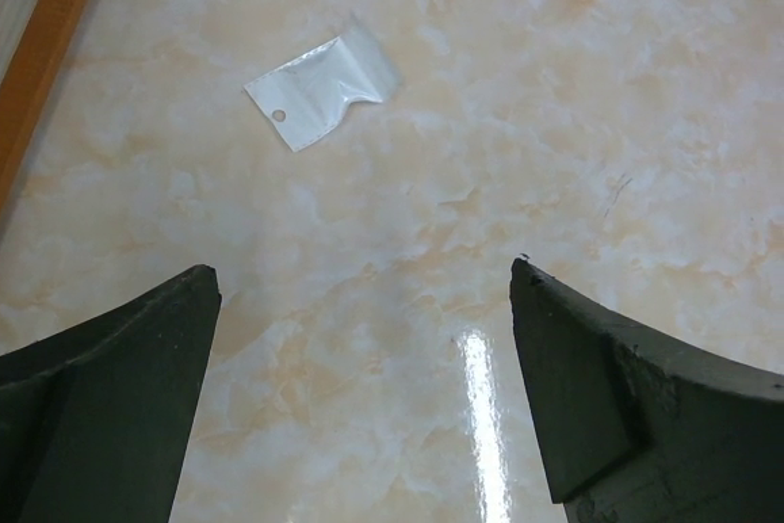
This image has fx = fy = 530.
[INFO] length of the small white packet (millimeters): 80
